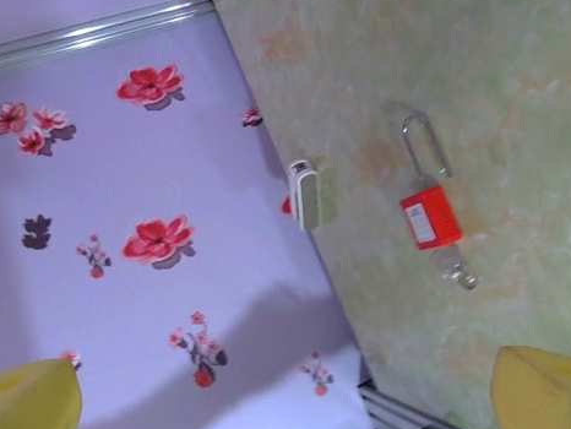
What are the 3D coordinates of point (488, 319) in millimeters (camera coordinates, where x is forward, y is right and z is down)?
(386, 161, 83)

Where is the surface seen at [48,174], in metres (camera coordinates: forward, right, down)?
(0.775, -0.392, -0.066)

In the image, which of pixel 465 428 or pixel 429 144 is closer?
pixel 429 144

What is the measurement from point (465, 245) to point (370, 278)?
220 millimetres

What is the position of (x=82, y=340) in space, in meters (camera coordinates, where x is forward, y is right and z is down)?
(0.747, -0.317, 0.196)

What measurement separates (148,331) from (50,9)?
0.539m

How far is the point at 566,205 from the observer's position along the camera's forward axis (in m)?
0.272

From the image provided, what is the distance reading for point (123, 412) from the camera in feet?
2.435

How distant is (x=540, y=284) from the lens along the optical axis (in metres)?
0.316

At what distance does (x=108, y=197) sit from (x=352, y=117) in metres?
0.485

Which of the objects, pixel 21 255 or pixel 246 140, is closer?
pixel 21 255

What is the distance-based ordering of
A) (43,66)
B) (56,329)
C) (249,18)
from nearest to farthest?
1. (249,18)
2. (56,329)
3. (43,66)

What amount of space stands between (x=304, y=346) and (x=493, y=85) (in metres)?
0.610

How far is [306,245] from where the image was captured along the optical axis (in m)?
0.842

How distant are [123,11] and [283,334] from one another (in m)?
0.621

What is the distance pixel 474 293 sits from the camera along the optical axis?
39.1cm

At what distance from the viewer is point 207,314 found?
790 mm

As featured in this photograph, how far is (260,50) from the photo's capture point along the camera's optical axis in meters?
0.652

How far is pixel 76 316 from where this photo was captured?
75.1cm

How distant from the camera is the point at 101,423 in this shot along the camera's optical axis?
73.3cm

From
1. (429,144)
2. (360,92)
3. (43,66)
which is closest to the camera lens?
(429,144)

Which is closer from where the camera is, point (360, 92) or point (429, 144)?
point (429, 144)

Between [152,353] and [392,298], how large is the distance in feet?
1.365
